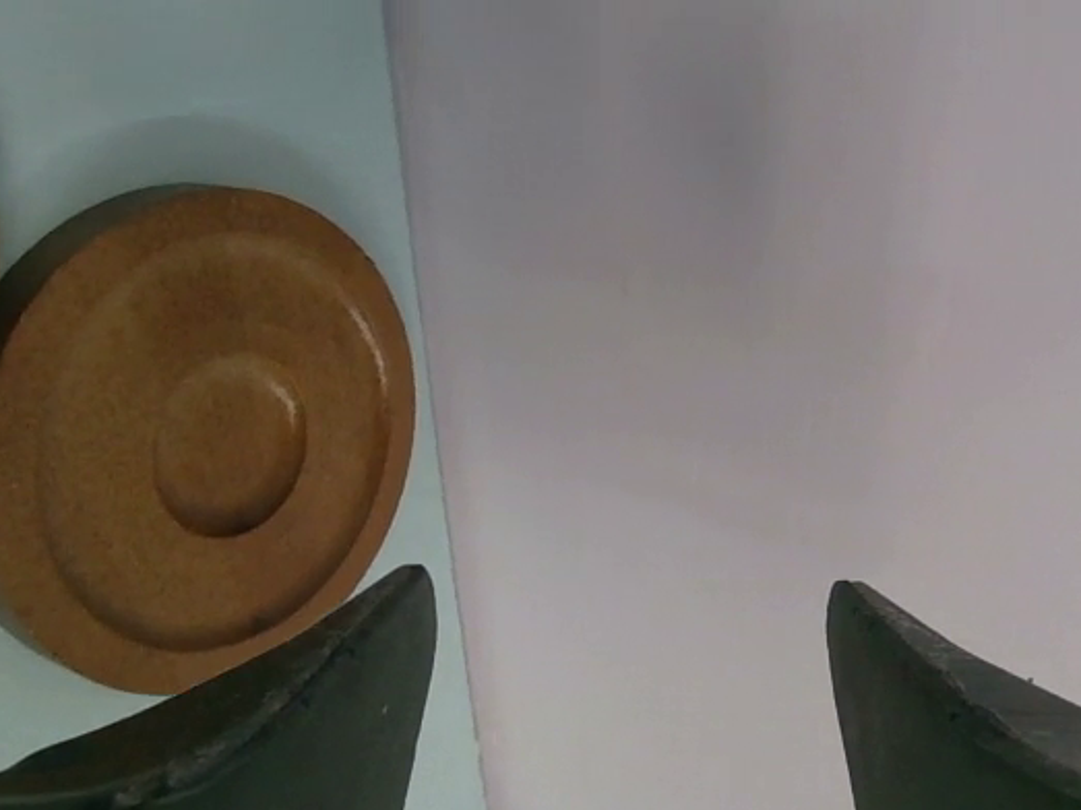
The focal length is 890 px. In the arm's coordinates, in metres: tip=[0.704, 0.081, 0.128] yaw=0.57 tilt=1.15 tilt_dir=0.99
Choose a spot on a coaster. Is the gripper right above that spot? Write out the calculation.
Coaster: at (176, 439)
Going straight down, the gripper lands at: (193, 480)
Error right in the picture ≈ -0.001 m
Error up in the picture ≈ 0.010 m
Picture right, in the arm's axes = (cos(yaw), sin(yaw)) = (cos(0.57), sin(0.57)) = (0.842, 0.540)
Picture up, in the arm's axes = (-sin(yaw), cos(yaw)) = (-0.540, 0.842)
Move = error right × picture right + error up × picture up = -0.001 × (0.842, 0.540) + 0.010 × (-0.540, 0.842) = (-0.006, 0.008) m
Goal = tip + move = (0.704, 0.081) + (-0.006, 0.008) = (0.698, 0.089) m
Distance to move = √((-0.006)² + 0.008²) = 0.010 m
Lined up (within 0.02 m)? 0.010 < 0.02, so yes
